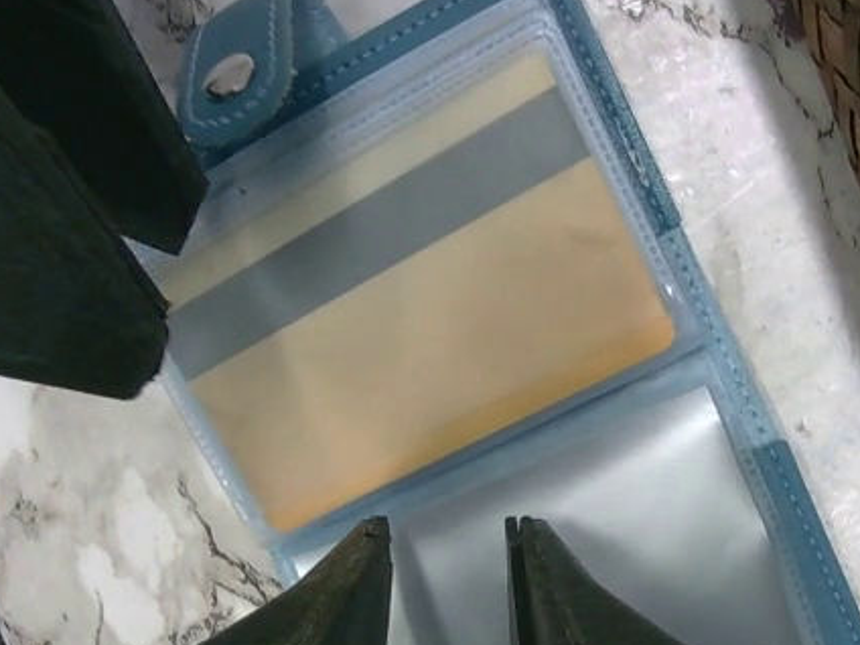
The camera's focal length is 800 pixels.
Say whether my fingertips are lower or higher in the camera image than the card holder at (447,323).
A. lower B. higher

A. lower

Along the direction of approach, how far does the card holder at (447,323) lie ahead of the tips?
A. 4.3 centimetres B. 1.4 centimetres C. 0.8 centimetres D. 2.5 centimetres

D. 2.5 centimetres

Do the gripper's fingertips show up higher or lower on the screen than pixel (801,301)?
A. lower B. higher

A. lower

